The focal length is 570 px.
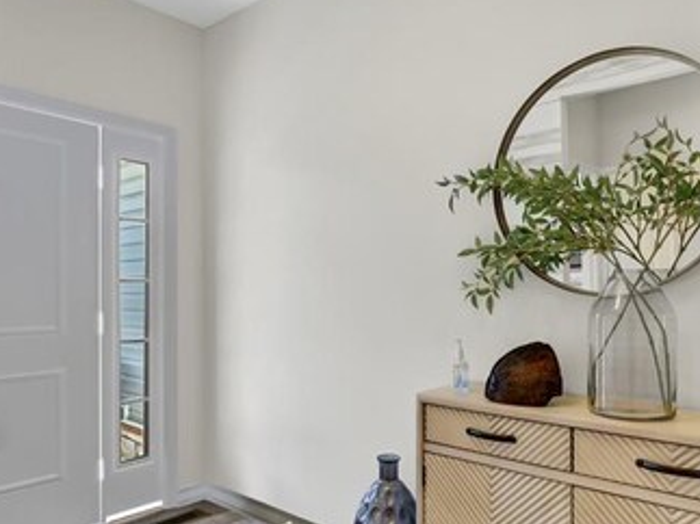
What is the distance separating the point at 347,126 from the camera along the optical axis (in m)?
2.69

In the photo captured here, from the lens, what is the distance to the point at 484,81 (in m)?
2.21

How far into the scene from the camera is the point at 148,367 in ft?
10.6

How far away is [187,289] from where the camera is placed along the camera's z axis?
3.37 m

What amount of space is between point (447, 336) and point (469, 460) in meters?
0.58

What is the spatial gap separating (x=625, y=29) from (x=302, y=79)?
154 cm

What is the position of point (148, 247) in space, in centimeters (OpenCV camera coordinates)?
(-112, -7, 325)

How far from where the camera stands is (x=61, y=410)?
9.36ft

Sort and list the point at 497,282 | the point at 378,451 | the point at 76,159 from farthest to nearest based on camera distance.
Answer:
the point at 76,159 → the point at 378,451 → the point at 497,282

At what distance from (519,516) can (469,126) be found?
1.42 meters

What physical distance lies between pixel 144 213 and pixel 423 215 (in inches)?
66.5

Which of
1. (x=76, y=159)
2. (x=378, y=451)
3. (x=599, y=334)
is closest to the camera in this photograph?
(x=599, y=334)

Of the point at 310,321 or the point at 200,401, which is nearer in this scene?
the point at 310,321

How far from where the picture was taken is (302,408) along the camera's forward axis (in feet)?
9.27

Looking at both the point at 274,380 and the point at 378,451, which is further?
the point at 274,380

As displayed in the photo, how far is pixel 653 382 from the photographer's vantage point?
159 cm

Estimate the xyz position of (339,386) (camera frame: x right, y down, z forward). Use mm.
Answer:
(-45, 594, 2659)

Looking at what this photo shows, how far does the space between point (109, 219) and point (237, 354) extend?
981 mm

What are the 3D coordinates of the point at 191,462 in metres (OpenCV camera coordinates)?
(-0.92, 1.19, 3.33)

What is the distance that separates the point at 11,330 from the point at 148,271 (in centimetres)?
75

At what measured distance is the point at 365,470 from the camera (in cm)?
254

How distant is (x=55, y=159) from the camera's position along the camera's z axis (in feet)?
9.48
